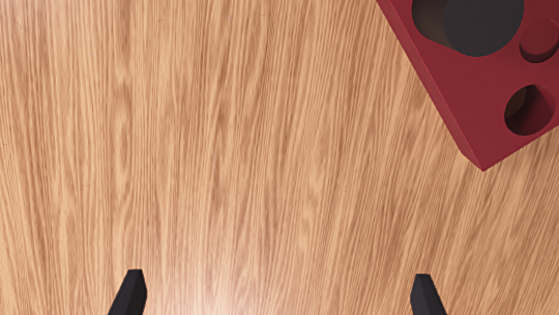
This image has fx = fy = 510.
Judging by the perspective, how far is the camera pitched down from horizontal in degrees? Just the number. 68
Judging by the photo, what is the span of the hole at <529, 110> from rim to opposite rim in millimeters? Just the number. 41
